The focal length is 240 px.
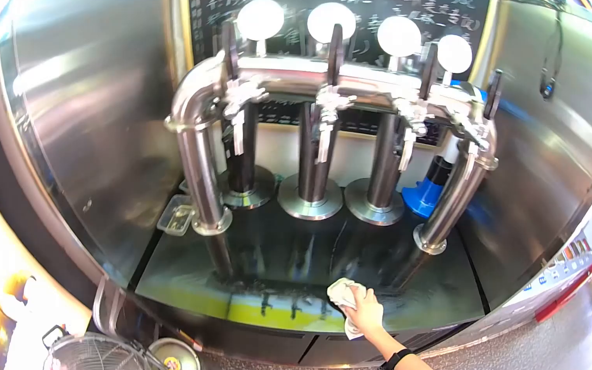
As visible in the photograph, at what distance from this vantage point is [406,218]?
4.254 feet

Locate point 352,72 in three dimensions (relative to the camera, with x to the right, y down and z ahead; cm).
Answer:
(14.4, -28.2, 54.4)

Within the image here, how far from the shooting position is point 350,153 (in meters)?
1.062

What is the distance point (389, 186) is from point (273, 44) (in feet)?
2.101

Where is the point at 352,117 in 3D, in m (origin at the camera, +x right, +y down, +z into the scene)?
(0.220, -0.263, 0.895)

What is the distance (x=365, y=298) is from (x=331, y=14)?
2.155 ft

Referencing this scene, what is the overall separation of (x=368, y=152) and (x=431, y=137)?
305mm

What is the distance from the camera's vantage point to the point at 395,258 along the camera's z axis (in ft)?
3.741

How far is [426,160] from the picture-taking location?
0.984 m

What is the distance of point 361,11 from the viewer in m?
0.600

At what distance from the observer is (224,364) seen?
1.120 metres

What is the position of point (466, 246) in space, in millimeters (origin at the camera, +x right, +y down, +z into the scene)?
(661, 243, 738)

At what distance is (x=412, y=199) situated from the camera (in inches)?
37.33

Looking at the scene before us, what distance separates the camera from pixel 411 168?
3.467ft

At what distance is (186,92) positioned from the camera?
49.2 centimetres
